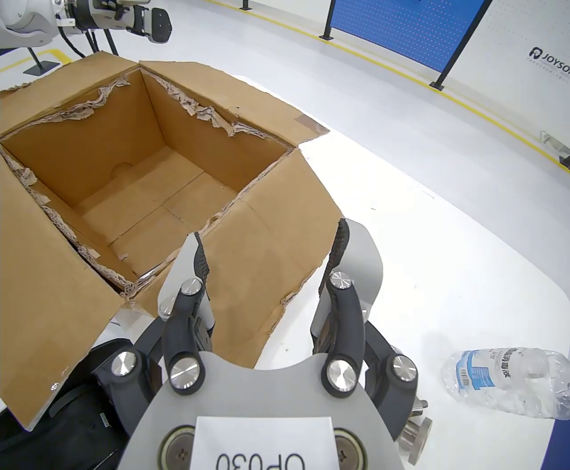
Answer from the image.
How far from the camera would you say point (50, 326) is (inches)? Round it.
Looks like 6 inches.
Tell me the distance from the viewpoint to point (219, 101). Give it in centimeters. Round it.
The camera is 29 centimeters from point (219, 101).
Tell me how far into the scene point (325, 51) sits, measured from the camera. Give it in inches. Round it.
85 inches.
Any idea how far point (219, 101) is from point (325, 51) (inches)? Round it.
About 105 inches.
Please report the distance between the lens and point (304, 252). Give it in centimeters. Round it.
25 centimeters, roughly.
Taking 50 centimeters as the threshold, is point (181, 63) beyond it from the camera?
No
